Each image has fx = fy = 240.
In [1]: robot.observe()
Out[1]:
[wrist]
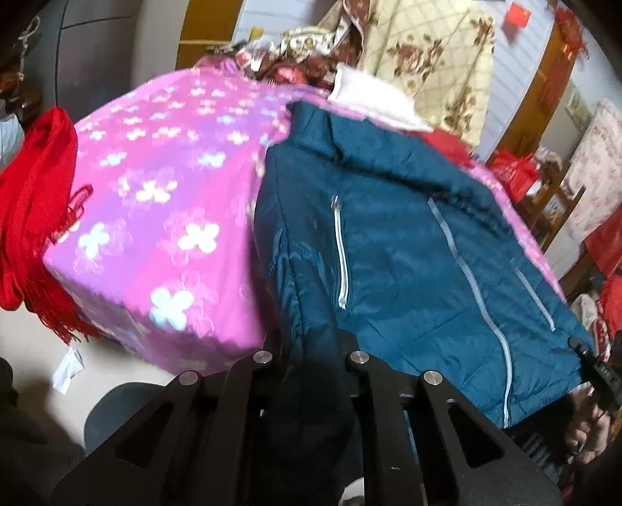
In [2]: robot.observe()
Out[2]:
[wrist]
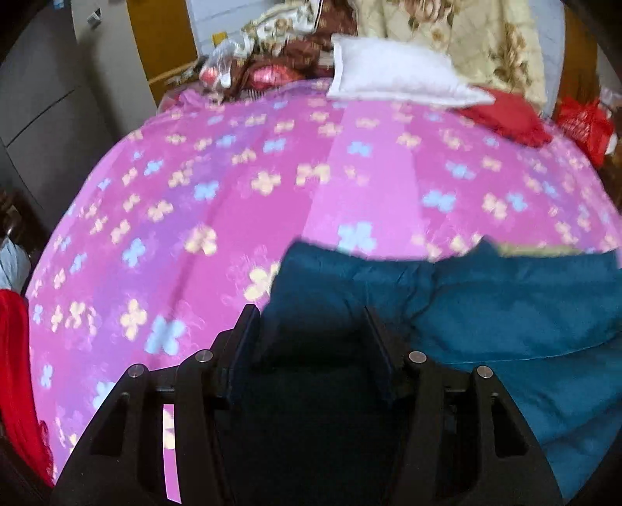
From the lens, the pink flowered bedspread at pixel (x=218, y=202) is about 26.4 cm away.
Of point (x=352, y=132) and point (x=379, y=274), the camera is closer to point (x=379, y=274).
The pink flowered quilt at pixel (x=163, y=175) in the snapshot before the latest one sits 23.8 cm from the camera.
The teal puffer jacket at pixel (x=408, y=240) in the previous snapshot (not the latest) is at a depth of 25.1 cm.
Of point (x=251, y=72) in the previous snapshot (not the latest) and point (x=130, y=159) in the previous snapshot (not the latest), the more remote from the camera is point (x=251, y=72) in the previous snapshot (not the latest).
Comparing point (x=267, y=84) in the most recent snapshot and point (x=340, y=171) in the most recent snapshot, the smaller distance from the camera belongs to point (x=340, y=171) in the most recent snapshot.
